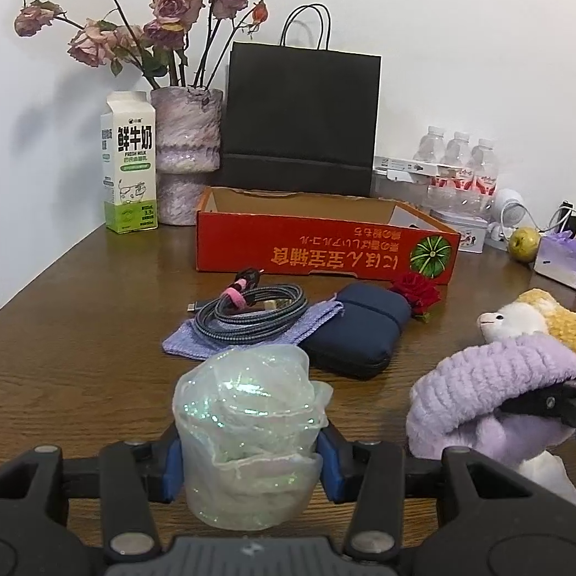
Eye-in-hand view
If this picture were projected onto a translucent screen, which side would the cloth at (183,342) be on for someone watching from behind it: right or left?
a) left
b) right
b
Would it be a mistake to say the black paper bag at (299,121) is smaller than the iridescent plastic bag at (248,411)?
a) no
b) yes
b
